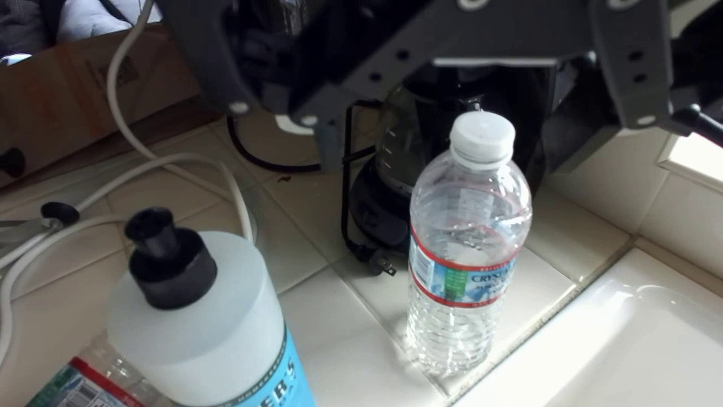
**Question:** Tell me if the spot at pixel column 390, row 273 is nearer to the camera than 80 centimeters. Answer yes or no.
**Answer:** Yes.

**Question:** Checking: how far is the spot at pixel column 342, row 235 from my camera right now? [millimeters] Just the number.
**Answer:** 392

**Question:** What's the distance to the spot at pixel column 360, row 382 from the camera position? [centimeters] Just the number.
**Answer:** 30.2

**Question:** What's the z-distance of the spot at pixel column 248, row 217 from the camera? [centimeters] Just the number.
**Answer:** 40.0

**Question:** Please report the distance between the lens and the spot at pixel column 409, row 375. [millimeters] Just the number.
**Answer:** 305

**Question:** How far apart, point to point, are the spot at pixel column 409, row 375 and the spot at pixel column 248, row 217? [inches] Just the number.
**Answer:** 8.2

